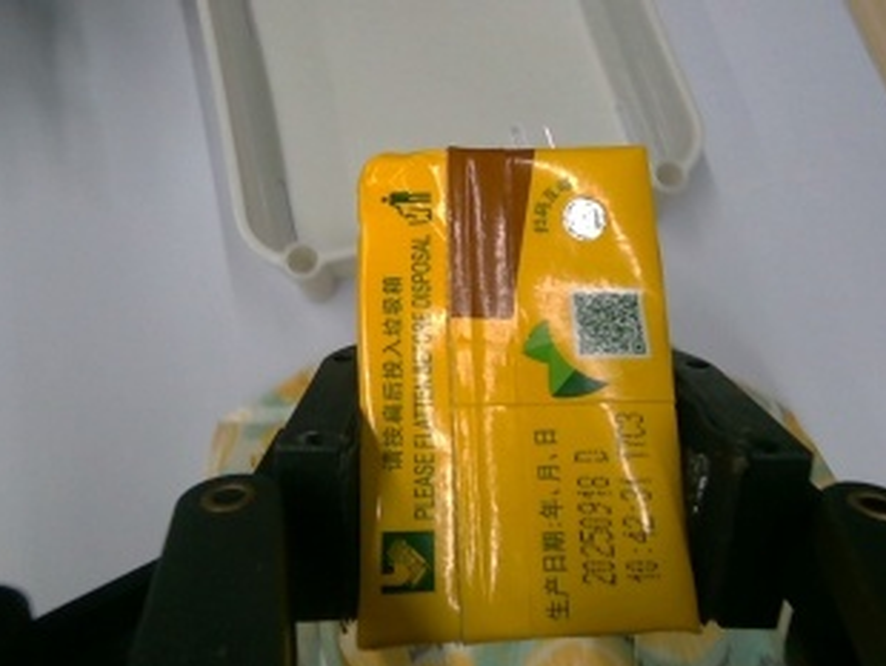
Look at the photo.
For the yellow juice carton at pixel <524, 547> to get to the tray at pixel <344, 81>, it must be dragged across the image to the left.
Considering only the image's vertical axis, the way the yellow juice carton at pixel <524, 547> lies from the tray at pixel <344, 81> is down.
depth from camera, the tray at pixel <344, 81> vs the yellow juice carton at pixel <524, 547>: farther
